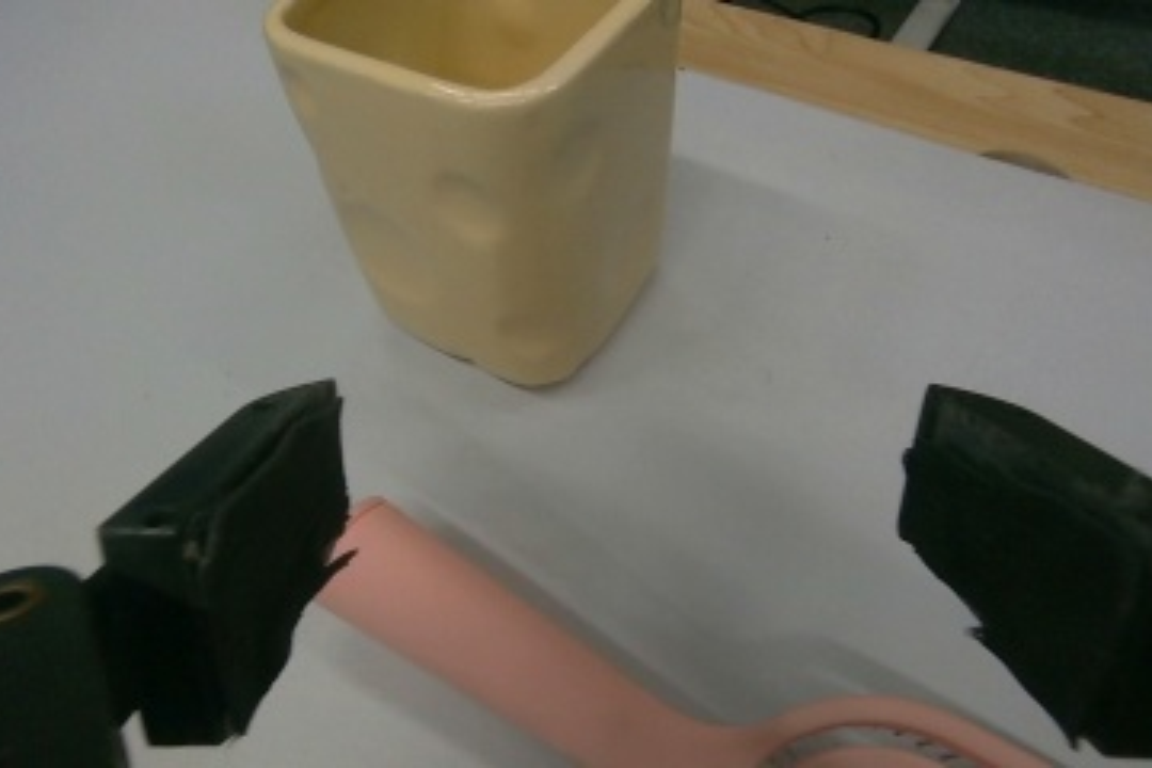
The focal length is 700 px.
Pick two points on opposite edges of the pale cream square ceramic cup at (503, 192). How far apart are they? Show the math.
Actual span ~ 9.6 cm
Opposite edges: (331, 192), (664, 192)
Apparent span = 664 - 331 = 333 px
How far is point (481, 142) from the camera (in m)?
0.145
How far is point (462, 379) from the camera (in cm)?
23.5
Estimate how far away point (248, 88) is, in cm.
34.0
